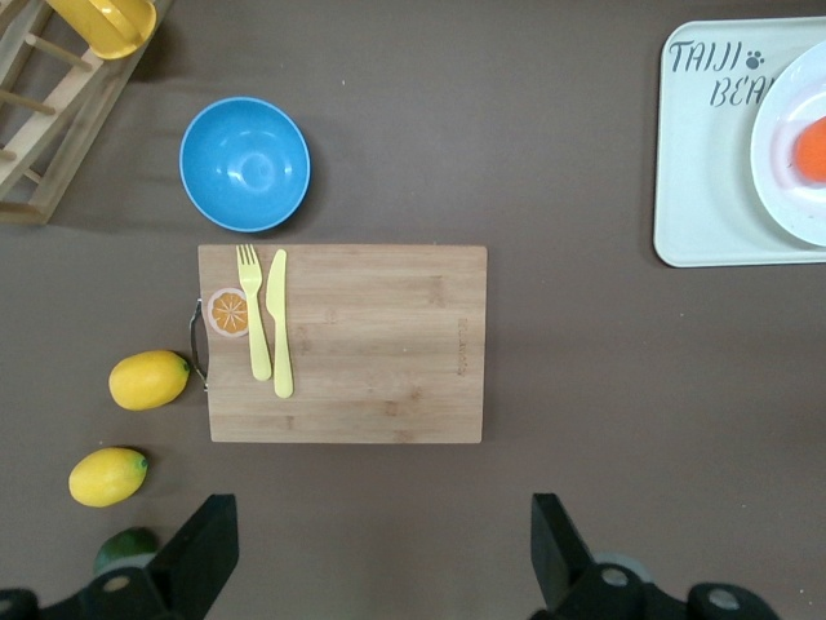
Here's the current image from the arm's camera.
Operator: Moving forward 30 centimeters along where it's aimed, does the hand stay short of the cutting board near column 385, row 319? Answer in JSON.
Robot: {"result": true}
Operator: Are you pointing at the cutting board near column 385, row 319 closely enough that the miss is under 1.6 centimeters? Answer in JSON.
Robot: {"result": false}
